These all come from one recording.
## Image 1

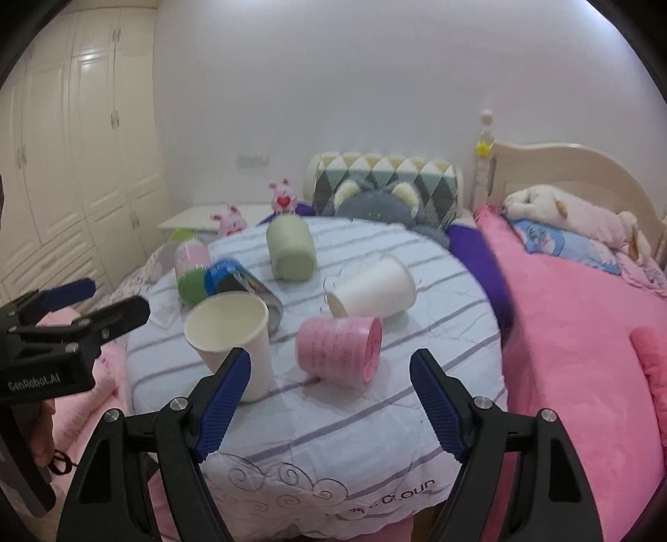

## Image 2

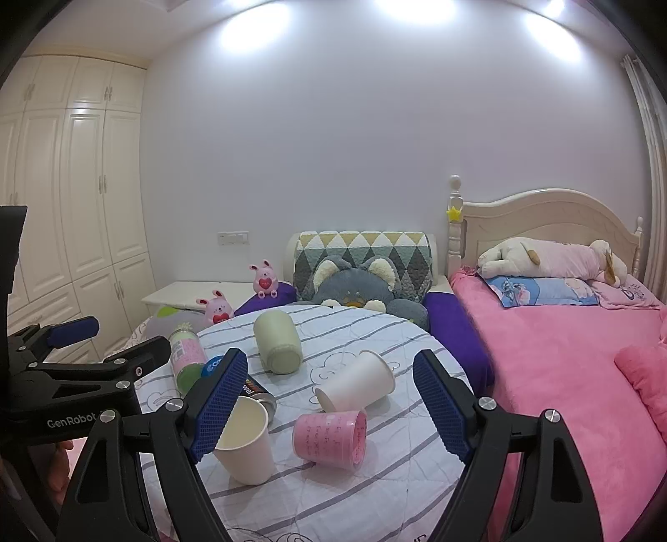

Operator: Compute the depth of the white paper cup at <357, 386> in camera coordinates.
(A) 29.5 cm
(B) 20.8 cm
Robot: (A) 29.5 cm
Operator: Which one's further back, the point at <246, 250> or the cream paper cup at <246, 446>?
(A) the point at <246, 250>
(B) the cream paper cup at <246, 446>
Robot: (A) the point at <246, 250>
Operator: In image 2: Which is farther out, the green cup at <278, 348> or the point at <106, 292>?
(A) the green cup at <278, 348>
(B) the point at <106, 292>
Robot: (B) the point at <106, 292>
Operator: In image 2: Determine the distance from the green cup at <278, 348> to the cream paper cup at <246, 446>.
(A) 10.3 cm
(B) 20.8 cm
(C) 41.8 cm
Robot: (B) 20.8 cm
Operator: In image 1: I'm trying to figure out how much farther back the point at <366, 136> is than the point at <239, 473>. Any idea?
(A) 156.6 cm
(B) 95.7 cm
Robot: (B) 95.7 cm
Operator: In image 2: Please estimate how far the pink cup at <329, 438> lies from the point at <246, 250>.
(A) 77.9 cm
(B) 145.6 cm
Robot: (B) 145.6 cm
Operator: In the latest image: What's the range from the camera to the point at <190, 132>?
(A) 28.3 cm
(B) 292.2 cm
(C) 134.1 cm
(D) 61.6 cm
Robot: (C) 134.1 cm
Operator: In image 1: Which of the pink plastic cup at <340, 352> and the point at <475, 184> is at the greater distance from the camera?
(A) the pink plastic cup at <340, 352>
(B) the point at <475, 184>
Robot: (B) the point at <475, 184>
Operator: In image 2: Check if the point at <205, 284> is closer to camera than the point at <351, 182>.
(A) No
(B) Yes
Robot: (A) No
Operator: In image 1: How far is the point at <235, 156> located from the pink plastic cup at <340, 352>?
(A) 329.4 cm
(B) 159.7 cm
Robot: (B) 159.7 cm
